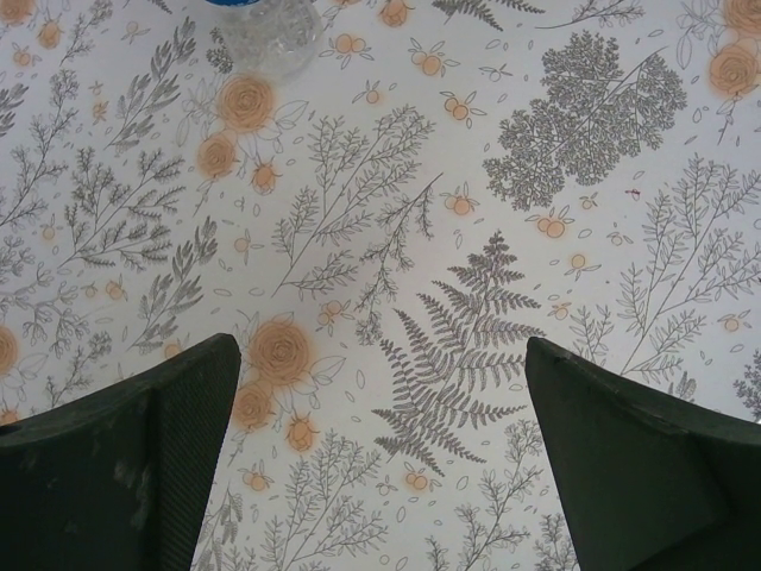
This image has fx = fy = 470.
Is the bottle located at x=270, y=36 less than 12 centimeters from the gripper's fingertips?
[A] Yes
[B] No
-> B
